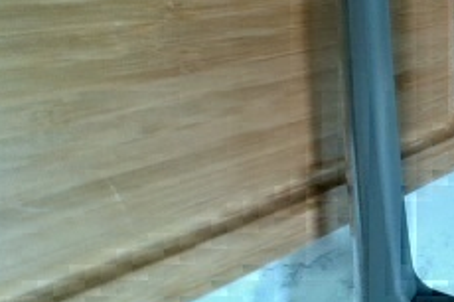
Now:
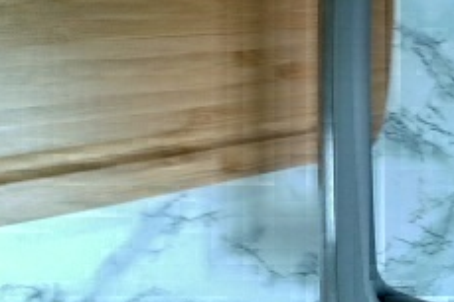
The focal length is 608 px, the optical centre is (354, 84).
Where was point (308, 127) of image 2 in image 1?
[424, 141]
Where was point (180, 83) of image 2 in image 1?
[311, 108]
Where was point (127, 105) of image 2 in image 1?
[262, 142]
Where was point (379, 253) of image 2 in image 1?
out of view
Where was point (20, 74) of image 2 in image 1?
[149, 118]
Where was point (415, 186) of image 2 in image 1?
out of view
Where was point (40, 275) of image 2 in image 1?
out of view
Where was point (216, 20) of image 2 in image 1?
[337, 28]
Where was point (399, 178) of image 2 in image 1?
out of view
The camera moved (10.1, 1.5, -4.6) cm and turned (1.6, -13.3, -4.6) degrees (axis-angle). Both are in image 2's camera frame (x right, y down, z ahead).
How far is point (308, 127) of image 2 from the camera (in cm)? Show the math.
Match in image 1: (424, 141)
Lens distortion: small
Without the rotation = (424, 141) rotated by (-1.6, 13.3, 4.6) degrees = (568, 174)
Shift in x = 568 - 308 = 260 px
Pixels from centre = 568 - 354 = 214 px
Depth = (focal length · move right - pixels from centre · move ahead) / shift = (608 · 10.1 - 214 · (-4.6)) / 260 = (6140.8 - (-984.4)) / 260 = 7125.2 / 260 = 27.4 cm
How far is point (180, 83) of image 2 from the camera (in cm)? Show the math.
Match in image 1: (311, 108)
Lens distortion: small
Without the rotation = (311, 108) rotated by (-1.6, 13.3, 4.6) degrees = (450, 128)
Shift in x = 450 - 180 = 270 px
Pixels from centre = 450 - 354 = 96 px
Depth = (focal length · move right - pixels from centre · move ahead) / shift = (608 · 10.1 - 96 · (-4.6)) / 270 = (6140.8 - (-441.6)) / 270 = 6582.4 / 270 = 24.4 cm
